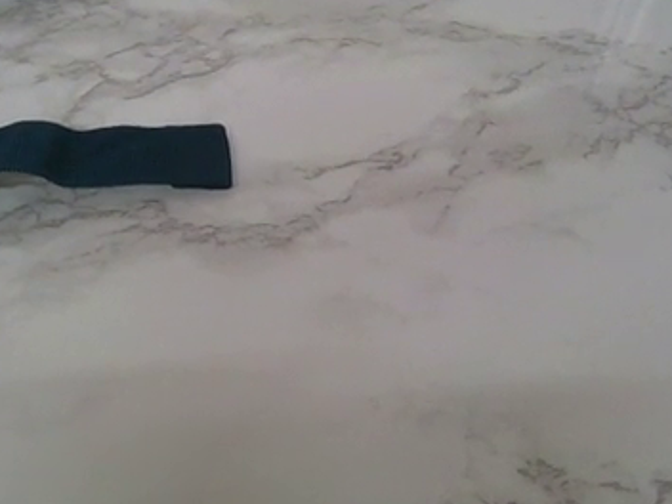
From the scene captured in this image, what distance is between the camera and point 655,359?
0.613 ft

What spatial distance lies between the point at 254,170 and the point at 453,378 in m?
0.08

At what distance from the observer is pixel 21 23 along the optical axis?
0.26m

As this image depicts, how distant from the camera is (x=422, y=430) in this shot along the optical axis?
17.2 centimetres

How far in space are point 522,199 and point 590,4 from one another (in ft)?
0.35

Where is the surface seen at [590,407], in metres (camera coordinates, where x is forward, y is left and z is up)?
(0.178, -0.059, -0.036)

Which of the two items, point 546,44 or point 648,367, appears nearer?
point 648,367

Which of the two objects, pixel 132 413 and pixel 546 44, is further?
pixel 546 44

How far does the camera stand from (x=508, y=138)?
0.23 metres

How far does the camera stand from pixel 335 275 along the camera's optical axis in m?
0.20

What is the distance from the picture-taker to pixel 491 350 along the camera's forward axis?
0.19 metres

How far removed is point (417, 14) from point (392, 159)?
0.249 ft

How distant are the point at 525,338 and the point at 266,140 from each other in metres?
0.10

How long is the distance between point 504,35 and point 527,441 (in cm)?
15.3

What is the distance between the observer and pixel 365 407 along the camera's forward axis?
0.17 meters

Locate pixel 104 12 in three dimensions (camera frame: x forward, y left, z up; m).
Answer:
(0.265, 0.083, 0.086)

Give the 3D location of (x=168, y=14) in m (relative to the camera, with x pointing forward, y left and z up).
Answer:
(0.266, 0.060, 0.085)

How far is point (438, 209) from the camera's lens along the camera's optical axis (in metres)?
0.21

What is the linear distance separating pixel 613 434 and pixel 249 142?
128 millimetres

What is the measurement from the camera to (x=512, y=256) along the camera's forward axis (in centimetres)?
20.5

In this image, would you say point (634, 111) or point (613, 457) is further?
point (634, 111)
